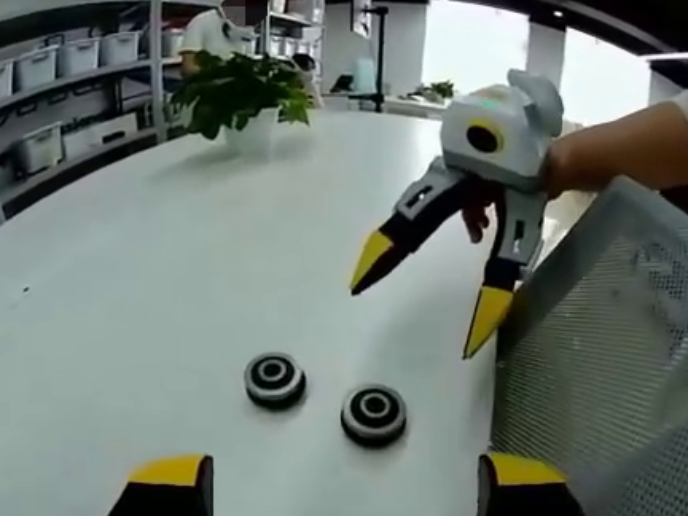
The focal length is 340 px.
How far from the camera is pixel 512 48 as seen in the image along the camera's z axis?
391.8 cm

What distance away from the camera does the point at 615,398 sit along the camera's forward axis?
0.516 feet

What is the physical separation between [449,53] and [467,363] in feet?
17.254

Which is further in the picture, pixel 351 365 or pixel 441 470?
pixel 351 365

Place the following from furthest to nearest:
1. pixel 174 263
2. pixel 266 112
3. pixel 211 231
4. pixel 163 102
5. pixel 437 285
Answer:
pixel 163 102, pixel 266 112, pixel 211 231, pixel 174 263, pixel 437 285

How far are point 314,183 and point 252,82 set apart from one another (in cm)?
33.8

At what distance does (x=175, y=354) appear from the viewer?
0.258m

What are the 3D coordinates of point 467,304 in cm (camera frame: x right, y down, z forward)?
(12.5, 4.6, 32.3)

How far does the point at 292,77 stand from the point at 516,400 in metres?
0.823

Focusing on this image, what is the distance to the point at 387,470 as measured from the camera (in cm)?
17.7

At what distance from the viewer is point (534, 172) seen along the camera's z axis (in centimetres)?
19.7

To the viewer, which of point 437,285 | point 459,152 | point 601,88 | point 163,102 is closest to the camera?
point 459,152

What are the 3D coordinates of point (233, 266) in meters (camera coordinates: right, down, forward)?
(-0.128, 0.008, 0.376)

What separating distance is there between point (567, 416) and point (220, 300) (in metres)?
0.327

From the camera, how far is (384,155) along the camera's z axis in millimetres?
841

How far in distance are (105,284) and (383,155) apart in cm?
69.5

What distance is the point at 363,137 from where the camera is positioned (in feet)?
3.420

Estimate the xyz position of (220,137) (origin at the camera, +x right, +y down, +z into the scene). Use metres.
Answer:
(-0.443, -0.444, 1.111)

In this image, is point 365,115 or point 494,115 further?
point 365,115

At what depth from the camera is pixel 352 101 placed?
2074 mm

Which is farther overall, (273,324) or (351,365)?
(273,324)

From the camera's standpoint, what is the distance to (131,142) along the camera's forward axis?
2186 mm

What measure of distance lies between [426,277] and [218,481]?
0.284m
